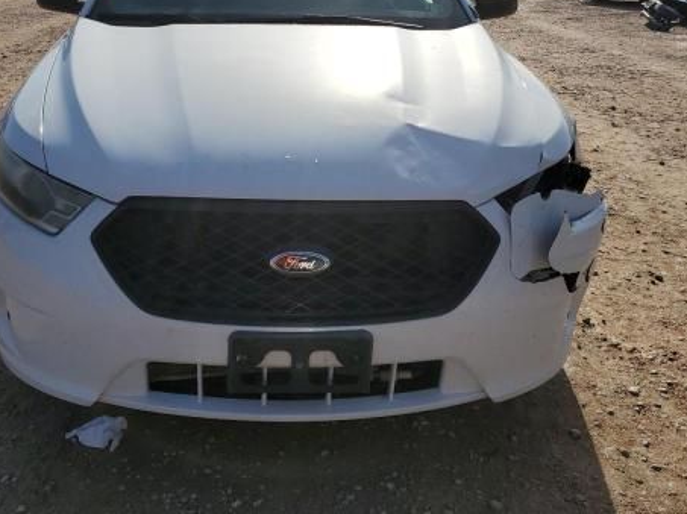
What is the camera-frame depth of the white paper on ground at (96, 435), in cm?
245.3
